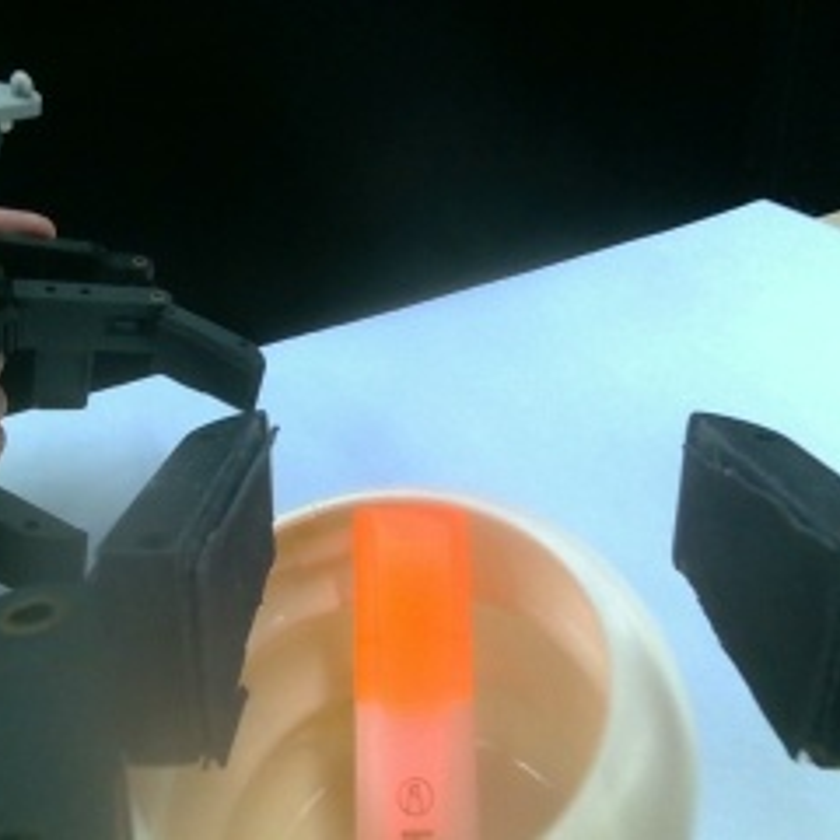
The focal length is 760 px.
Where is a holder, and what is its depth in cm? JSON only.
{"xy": [614, 698], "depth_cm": 11.1}
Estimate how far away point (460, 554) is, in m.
0.149
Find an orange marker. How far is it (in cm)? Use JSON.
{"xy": [411, 673], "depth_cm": 14.5}
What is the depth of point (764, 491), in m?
0.084
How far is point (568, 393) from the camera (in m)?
0.345
